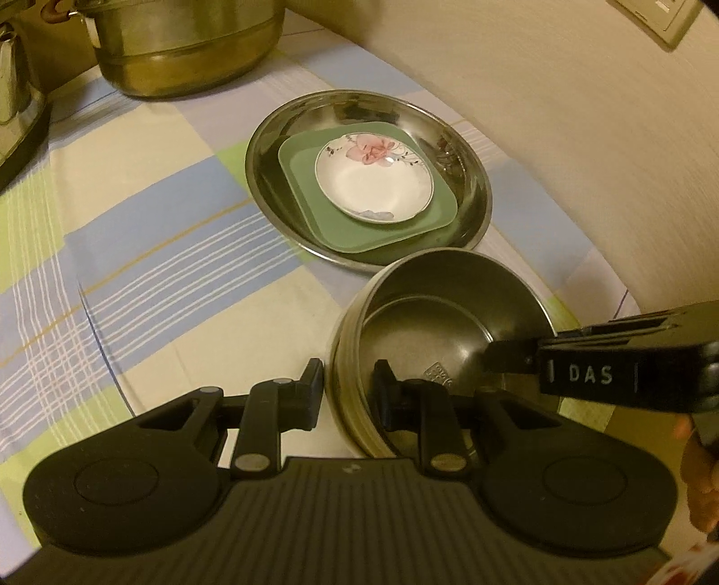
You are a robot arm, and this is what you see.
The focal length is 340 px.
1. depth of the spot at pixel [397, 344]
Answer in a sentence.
The distance between the lens and the spot at pixel [397, 344] is 18.1 centimetres.
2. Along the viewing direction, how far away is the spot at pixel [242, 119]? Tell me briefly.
The spot at pixel [242, 119] sits 31.3 centimetres from the camera.
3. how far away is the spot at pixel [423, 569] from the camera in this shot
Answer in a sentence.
From the lens, the spot at pixel [423, 569] is about 3.5 centimetres away.
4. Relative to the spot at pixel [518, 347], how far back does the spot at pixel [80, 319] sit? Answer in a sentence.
The depth gap between the spot at pixel [518, 347] and the farther spot at pixel [80, 319] is 4.5 centimetres.
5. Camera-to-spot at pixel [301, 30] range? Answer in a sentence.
The distance from the camera to the spot at pixel [301, 30] is 42.9 centimetres.
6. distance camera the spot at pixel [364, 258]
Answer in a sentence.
In camera coordinates, the spot at pixel [364, 258] has a depth of 24.7 centimetres.
